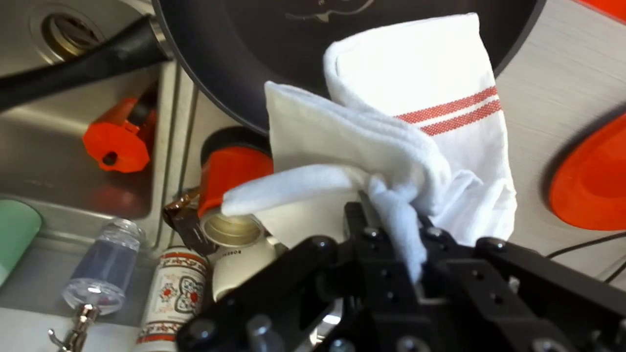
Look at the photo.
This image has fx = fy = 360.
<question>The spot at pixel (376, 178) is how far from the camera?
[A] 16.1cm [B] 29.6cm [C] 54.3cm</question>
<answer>[A] 16.1cm</answer>
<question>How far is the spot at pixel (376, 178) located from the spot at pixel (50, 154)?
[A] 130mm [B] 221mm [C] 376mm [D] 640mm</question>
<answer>[D] 640mm</answer>
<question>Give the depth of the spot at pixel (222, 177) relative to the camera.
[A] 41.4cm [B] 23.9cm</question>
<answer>[A] 41.4cm</answer>
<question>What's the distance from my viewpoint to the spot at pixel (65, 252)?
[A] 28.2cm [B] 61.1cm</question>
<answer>[B] 61.1cm</answer>
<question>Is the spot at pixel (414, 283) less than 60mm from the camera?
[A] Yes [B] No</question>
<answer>[B] No</answer>
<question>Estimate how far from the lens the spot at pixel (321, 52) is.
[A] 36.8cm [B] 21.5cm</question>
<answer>[A] 36.8cm</answer>
